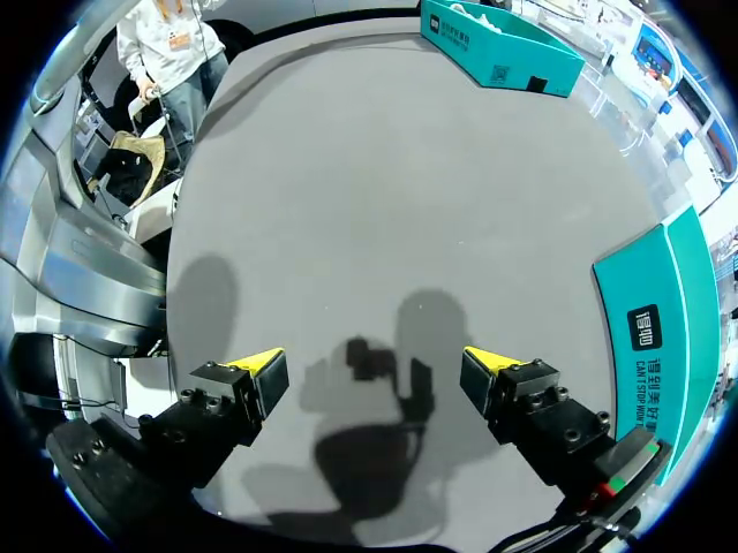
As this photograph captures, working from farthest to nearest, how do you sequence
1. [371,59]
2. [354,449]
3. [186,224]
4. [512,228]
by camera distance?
[371,59] > [186,224] > [512,228] > [354,449]

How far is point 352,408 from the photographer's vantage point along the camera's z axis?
0.720 ft

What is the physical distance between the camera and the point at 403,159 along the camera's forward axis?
0.311 m

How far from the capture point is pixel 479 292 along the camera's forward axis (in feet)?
0.818

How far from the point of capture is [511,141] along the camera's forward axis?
12.47 inches

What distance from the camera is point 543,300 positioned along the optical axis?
9.42 inches

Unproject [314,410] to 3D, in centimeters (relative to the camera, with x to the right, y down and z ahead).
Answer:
(-6.3, 15.4, 22.0)

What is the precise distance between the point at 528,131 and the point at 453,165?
7.69 inches

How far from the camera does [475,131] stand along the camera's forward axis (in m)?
0.324

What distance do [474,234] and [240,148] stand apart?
0.400 meters

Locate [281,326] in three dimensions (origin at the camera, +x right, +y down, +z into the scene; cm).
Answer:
(-10.2, 6.8, 25.1)

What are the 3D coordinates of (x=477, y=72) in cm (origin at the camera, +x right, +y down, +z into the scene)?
(21.5, -40.1, 35.5)

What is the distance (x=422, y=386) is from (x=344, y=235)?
18.7cm

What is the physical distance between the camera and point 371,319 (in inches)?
9.77

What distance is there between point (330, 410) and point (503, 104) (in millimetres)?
565

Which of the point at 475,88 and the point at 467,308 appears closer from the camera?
the point at 467,308

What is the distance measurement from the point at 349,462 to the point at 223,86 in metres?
0.868

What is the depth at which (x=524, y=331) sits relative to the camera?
0.231 metres

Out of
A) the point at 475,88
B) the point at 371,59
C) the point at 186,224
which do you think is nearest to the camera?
the point at 186,224

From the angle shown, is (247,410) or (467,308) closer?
(247,410)

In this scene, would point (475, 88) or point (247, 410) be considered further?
point (475, 88)

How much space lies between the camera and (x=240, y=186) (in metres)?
0.319

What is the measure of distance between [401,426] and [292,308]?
0.174 meters
